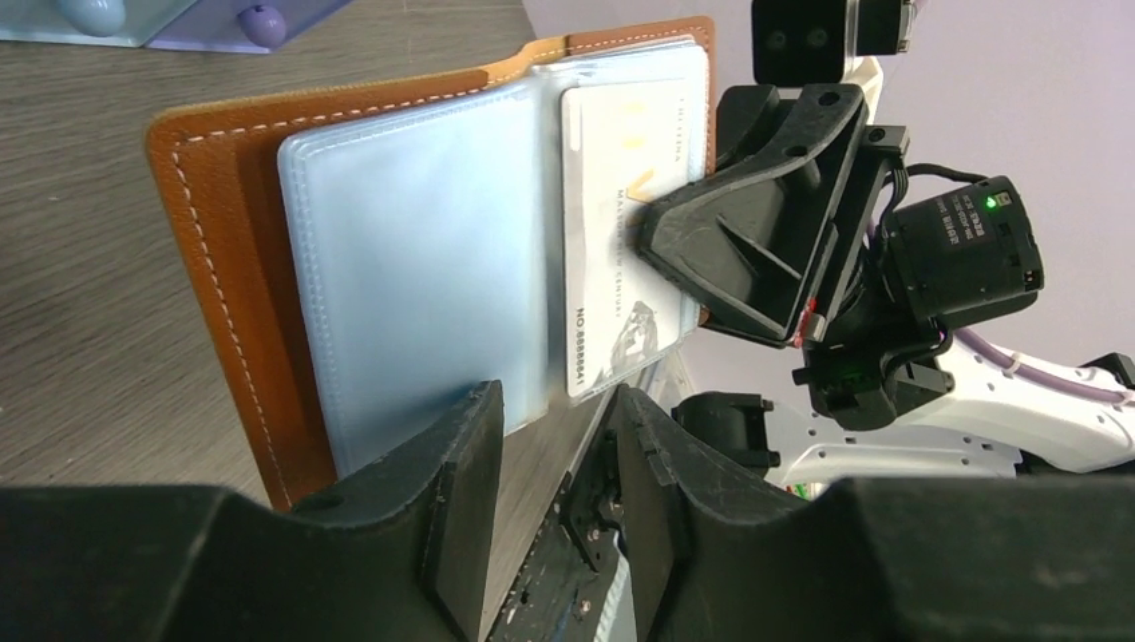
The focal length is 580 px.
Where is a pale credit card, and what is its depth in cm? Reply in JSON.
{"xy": [624, 119], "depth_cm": 14.8}
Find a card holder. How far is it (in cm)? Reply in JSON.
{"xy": [423, 187], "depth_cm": 11.5}
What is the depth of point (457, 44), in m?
0.489
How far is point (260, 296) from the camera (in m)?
0.106
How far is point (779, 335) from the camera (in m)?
0.204
